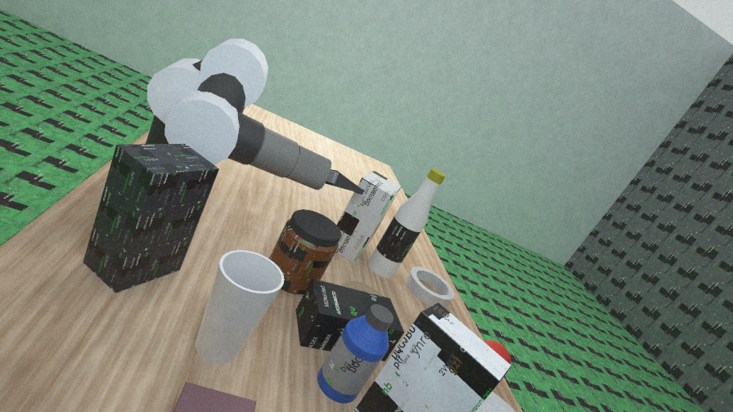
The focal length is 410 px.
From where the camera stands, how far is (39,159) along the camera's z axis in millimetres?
1722

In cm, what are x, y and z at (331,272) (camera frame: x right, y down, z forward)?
(-6.2, 12.0, 72.9)

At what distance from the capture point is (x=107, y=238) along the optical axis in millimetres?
458

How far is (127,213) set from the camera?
439mm

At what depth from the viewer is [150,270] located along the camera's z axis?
1.634 ft

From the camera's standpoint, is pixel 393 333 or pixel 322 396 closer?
pixel 322 396

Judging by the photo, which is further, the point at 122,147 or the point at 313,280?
the point at 313,280

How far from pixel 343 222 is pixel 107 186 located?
1.366 ft

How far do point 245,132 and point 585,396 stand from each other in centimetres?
238.6

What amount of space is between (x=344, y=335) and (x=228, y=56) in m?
0.40

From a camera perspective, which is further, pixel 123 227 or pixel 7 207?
pixel 7 207

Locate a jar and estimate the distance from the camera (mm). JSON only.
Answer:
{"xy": [305, 249], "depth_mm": 586}

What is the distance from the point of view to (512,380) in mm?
1983

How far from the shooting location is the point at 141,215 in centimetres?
43.1

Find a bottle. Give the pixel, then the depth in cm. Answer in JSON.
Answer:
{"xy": [405, 228], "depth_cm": 76.7}

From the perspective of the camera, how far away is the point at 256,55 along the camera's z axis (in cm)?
58.3

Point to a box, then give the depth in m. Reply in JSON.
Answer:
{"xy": [365, 214], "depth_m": 0.766}

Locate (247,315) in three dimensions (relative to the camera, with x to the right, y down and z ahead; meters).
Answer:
(-0.123, 0.114, 0.421)

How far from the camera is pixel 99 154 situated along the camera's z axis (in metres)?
1.98

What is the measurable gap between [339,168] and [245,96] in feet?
2.33
